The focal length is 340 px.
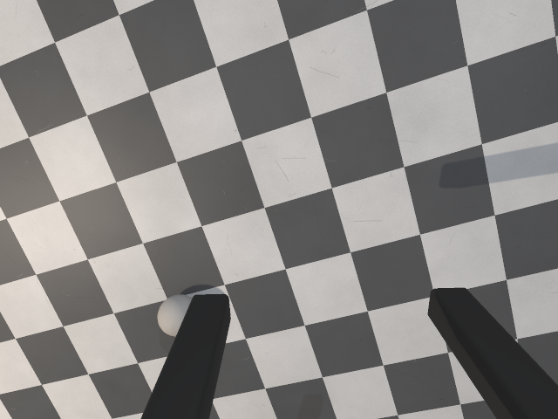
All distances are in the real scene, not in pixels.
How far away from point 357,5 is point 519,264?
0.177m

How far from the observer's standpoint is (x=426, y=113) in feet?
0.624

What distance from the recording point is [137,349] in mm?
252

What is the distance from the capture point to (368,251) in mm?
215

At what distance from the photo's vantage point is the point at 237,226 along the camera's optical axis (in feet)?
0.718

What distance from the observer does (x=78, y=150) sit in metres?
0.216

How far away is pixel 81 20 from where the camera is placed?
19.5 centimetres

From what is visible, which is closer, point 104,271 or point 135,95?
point 135,95

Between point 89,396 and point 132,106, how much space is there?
22.6 centimetres

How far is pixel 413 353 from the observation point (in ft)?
0.757

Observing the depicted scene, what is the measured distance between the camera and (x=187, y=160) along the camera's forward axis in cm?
21.0

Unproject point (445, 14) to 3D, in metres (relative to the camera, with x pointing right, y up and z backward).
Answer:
(0.086, 0.101, -0.177)

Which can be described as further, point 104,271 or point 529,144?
point 104,271

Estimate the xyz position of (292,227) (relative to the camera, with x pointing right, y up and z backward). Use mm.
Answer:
(9, -11, -215)

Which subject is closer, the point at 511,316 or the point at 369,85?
the point at 369,85

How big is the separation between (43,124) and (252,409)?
0.798ft

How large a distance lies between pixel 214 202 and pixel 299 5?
0.121 m
